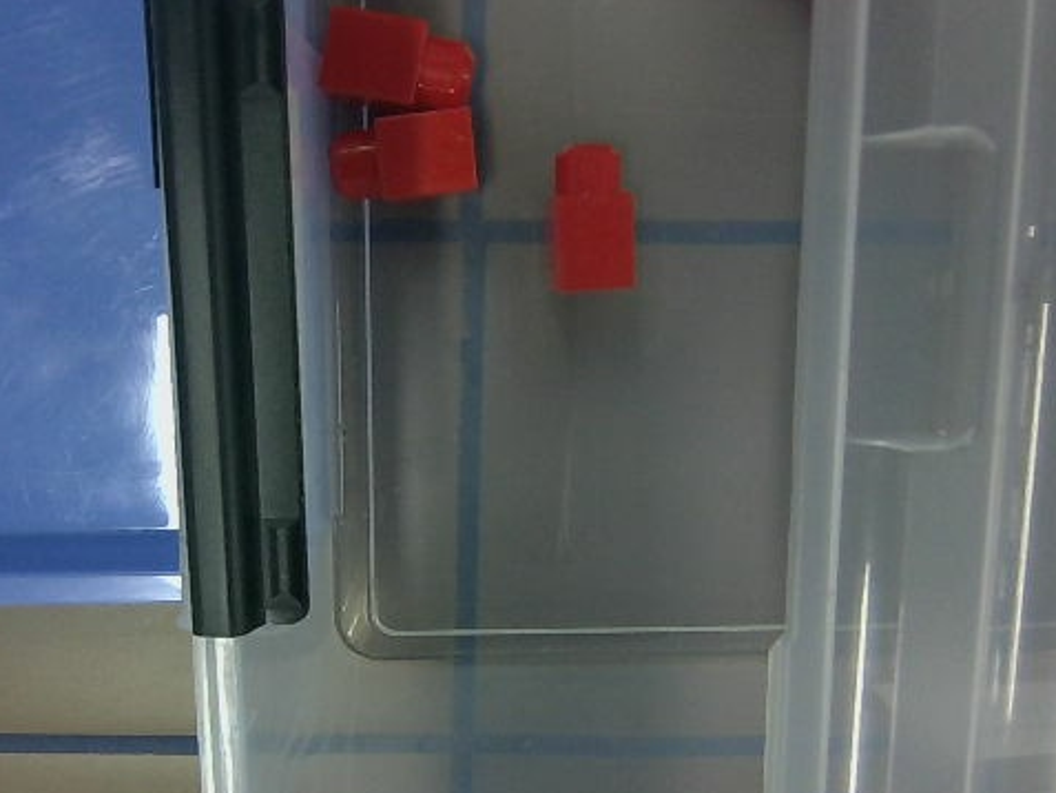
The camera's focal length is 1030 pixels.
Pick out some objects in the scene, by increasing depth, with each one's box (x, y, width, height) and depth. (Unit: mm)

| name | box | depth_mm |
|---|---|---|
| red plastic block | [319, 7, 157, 102] | 387 |
| red plastic block | [330, 106, 148, 96] | 393 |
| red plastic block | [551, 144, 87, 148] | 396 |

